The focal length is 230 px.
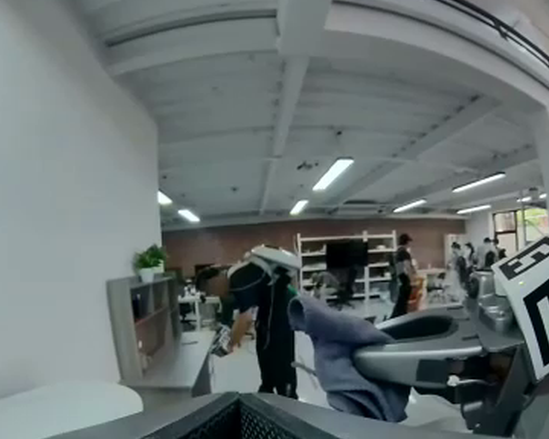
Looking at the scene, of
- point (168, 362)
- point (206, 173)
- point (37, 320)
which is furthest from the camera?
point (206, 173)

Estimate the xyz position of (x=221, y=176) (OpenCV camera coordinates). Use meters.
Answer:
(-0.865, -0.753, 3.902)

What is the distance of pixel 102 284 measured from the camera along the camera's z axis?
1.003 metres

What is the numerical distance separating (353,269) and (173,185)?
149.97 inches

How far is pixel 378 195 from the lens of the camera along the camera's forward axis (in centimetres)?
473.9

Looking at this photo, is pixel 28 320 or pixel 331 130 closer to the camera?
pixel 28 320

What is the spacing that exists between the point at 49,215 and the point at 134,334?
759 mm

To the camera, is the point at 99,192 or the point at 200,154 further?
the point at 200,154

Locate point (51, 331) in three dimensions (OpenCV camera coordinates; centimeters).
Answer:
(-86.8, 38.8, 56.7)

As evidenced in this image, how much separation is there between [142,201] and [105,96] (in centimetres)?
82.5

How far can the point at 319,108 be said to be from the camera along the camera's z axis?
8.197ft

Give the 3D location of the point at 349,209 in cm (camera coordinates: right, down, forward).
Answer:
(151.8, -22.8, 474.6)

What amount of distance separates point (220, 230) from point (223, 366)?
2.719 meters

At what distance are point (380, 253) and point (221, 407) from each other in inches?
205.16

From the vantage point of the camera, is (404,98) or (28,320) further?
(404,98)

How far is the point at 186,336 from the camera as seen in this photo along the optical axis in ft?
5.822

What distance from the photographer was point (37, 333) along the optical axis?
0.499 metres

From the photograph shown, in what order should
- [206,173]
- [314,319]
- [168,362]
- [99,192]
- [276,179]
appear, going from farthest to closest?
[276,179] → [206,173] → [168,362] → [99,192] → [314,319]

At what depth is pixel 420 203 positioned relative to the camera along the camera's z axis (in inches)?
183.29

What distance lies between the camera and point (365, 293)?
4.713 meters

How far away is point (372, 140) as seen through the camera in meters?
3.205

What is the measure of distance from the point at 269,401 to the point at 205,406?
2.9 cm

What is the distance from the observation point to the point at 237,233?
4.551m
